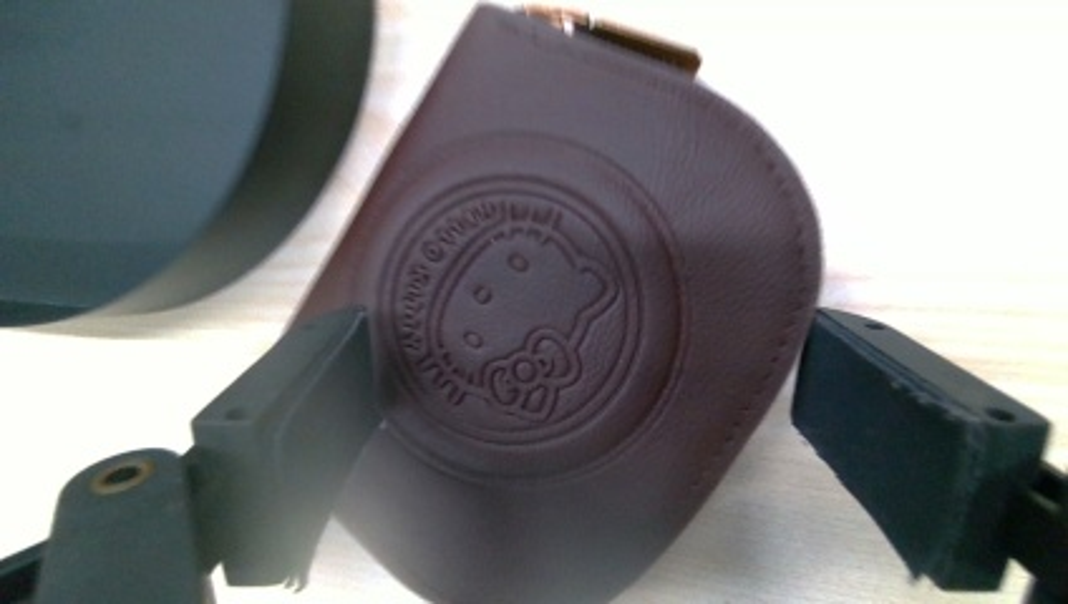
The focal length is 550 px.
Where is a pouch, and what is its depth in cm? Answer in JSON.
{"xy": [565, 313], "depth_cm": 9.8}
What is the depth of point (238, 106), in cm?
13.6
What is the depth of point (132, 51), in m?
0.140
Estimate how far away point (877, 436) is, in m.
0.076
